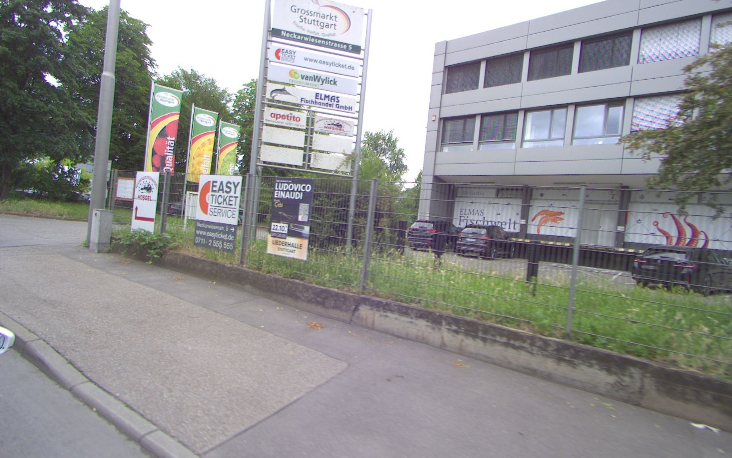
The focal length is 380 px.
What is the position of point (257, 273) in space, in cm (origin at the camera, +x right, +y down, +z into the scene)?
(-175, 52, 600)

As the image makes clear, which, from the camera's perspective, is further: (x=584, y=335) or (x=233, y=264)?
(x=233, y=264)

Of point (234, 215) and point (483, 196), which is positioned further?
point (483, 196)

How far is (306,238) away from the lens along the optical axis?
5690 mm

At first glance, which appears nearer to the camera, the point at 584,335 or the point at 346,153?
the point at 584,335

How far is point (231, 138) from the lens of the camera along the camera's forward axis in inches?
1167

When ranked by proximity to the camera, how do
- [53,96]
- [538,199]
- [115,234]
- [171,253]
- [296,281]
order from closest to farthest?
[296,281] → [171,253] → [115,234] → [53,96] → [538,199]

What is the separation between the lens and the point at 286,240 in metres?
5.93

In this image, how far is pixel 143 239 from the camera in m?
7.91

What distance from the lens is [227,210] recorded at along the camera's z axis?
665 centimetres

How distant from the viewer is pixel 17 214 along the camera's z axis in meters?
16.5

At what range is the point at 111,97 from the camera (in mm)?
8765

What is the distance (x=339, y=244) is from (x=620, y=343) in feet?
18.1

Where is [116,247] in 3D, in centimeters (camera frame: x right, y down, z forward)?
(-553, 16, 829)

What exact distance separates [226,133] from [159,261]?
964 inches

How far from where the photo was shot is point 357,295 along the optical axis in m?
5.08

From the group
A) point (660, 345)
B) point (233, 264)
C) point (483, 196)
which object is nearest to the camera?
point (660, 345)

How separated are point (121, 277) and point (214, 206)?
6.13 ft

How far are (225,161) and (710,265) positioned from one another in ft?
99.6

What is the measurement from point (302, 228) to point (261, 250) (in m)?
2.05

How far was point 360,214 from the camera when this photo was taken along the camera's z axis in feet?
26.3

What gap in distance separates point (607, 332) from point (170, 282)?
6289 mm

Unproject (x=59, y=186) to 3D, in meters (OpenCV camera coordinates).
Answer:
(-23.53, -3.85, 28.72)
